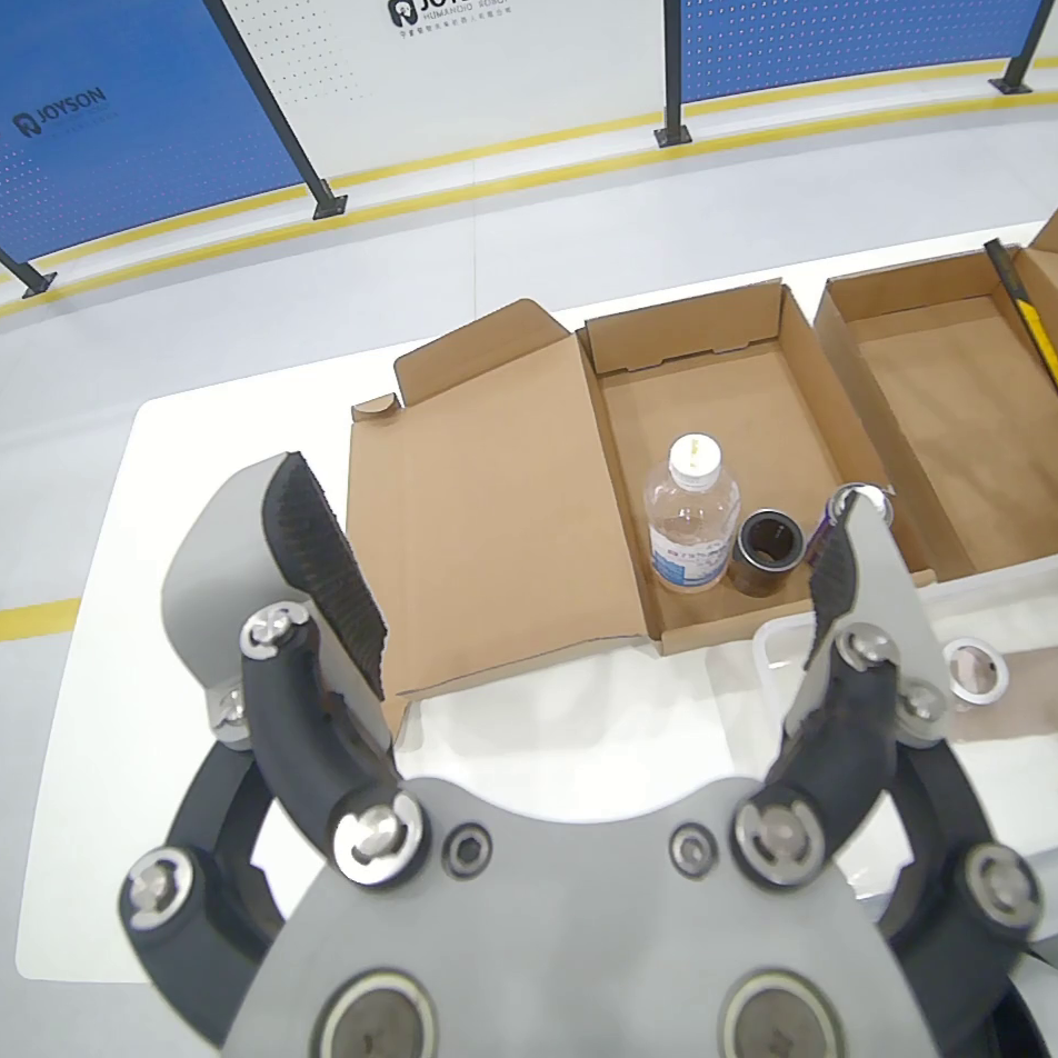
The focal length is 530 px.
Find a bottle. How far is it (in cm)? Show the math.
Location: (694, 497)
Edge pixels: (648, 519), (740, 506)
Apparent size = sqrt((740 - 648)^2 + (519 - 506)^2) = 93 px
Physical size ≈ 6.2 cm
Depth = focal length * physical size / apparent size = 530 * 6.2 / 93 = 35.3 cm
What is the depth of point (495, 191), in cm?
214.3
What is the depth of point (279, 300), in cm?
196.8
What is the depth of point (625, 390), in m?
0.57
